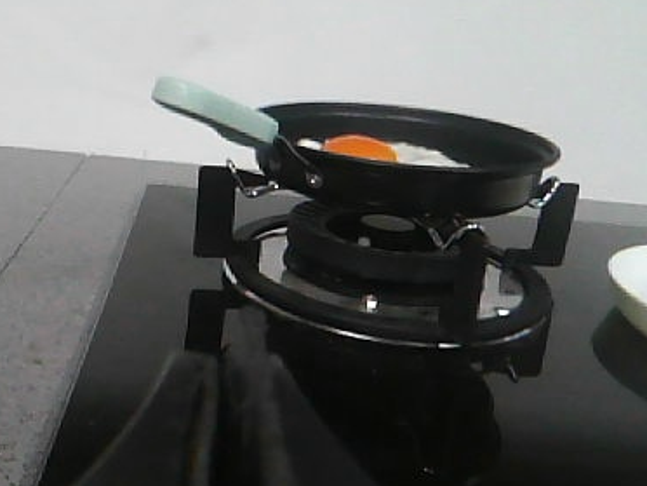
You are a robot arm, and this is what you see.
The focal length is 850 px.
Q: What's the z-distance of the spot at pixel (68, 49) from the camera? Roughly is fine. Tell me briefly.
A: Close to 27 in.
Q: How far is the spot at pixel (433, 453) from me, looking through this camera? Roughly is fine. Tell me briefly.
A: 13 in from the camera.
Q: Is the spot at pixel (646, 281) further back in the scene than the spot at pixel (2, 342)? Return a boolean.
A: True
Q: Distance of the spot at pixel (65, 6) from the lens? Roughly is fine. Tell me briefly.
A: Estimated at 26 in.
